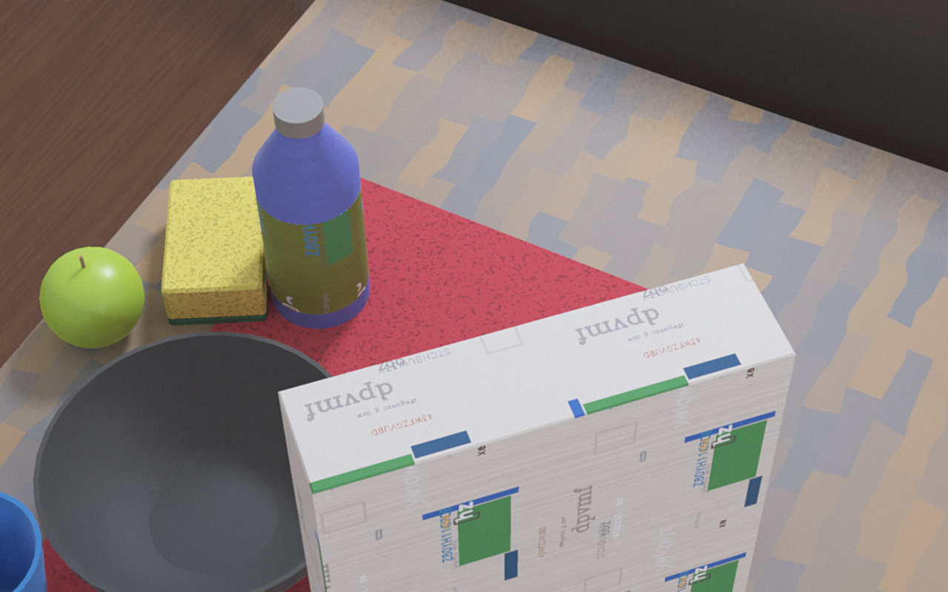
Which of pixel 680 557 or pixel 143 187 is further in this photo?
pixel 143 187

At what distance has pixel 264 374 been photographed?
107.3 centimetres

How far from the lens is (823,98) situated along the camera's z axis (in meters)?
1.33

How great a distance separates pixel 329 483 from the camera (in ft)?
2.41

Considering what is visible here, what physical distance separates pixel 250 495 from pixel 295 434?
1.060 feet

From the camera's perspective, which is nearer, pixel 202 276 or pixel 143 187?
pixel 202 276

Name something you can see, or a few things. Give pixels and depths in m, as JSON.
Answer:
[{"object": "bottle", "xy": [311, 215], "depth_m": 1.063}]

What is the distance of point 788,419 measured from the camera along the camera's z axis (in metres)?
1.10

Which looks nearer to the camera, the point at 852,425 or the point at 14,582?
the point at 14,582

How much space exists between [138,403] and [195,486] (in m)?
0.06

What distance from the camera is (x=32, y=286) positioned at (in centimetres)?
198.8

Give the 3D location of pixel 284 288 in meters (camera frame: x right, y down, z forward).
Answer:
(-0.121, -0.005, 1.125)

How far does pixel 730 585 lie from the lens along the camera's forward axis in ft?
3.04

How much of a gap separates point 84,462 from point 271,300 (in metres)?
0.18

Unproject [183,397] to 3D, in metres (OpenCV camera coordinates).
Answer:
(-0.178, 0.062, 1.080)

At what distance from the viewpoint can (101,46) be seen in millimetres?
2236

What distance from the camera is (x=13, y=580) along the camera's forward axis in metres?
1.02

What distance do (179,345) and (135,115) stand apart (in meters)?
1.15
